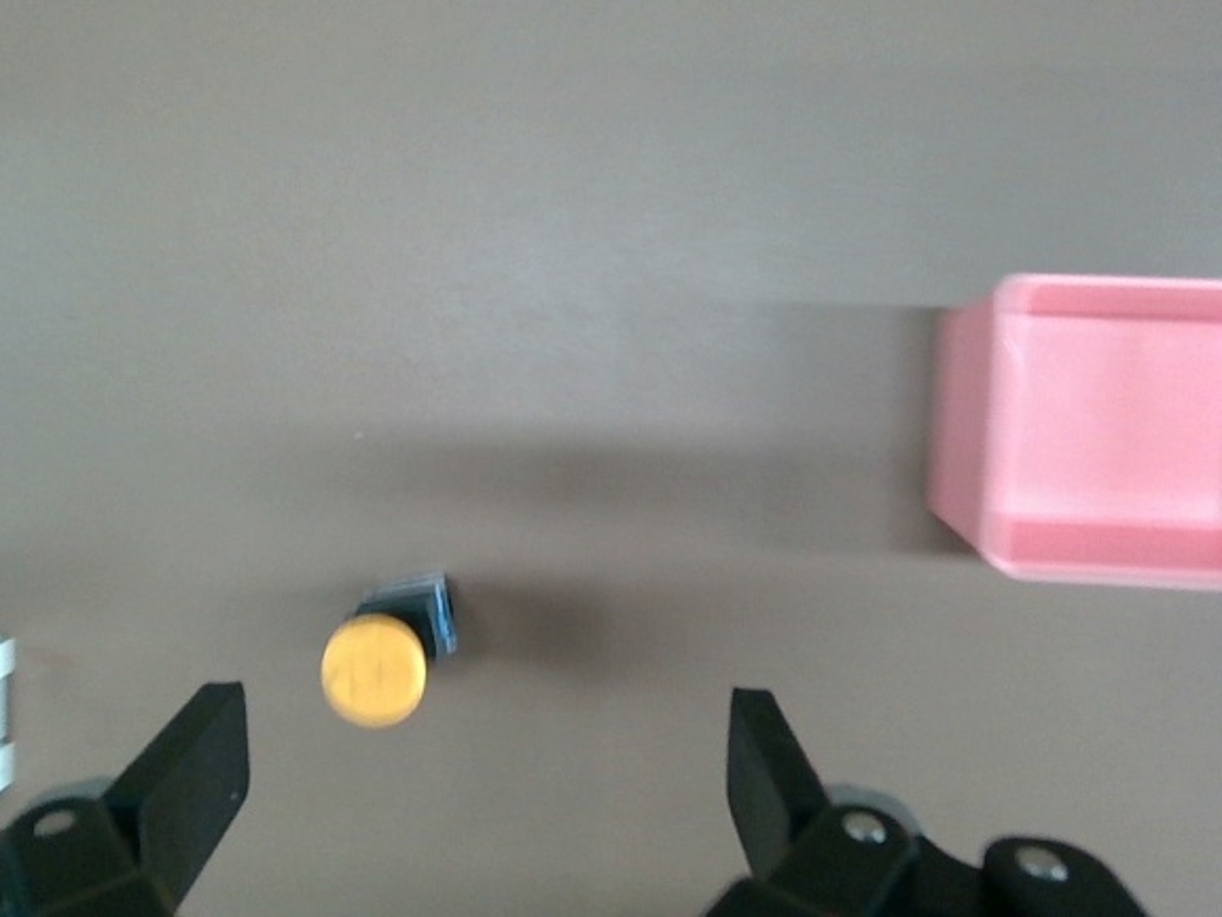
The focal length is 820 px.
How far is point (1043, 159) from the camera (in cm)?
35.7
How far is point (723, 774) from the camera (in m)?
0.379
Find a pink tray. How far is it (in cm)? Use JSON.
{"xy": [1079, 397], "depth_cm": 35.9}
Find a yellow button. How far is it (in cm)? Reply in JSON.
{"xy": [371, 657], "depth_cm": 30.2}
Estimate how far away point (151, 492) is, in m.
0.381
